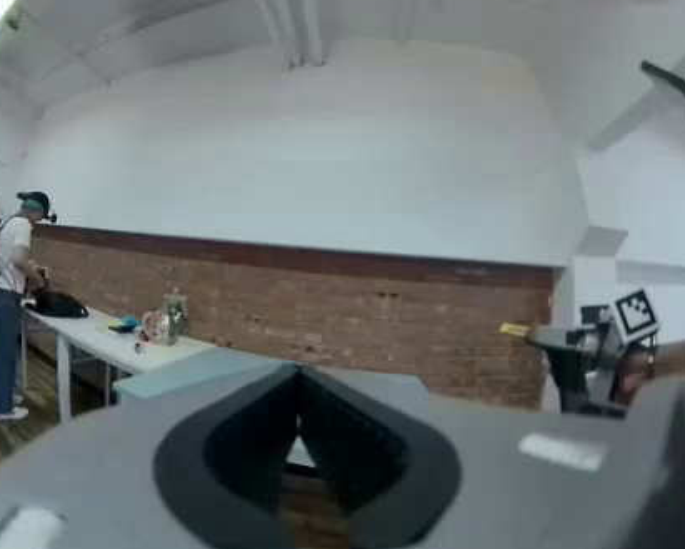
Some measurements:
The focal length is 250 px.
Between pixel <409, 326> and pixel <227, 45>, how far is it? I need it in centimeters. 248.9 centimeters
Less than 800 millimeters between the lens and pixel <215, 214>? no
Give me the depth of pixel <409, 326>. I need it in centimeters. 141.5 centimeters
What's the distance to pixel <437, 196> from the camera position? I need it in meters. 1.328 meters
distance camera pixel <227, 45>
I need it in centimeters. 143.5 centimeters
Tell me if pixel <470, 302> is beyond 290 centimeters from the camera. no
